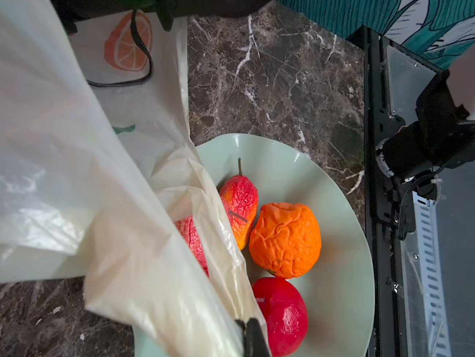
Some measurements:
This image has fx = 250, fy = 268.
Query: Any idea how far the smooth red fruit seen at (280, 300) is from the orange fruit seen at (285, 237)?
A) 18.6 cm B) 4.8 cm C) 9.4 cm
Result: B
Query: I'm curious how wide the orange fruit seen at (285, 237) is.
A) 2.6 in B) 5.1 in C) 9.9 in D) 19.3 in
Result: A
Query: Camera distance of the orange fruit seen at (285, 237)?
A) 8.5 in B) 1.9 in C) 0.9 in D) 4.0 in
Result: A
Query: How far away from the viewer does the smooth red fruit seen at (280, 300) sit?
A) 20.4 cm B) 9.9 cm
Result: A
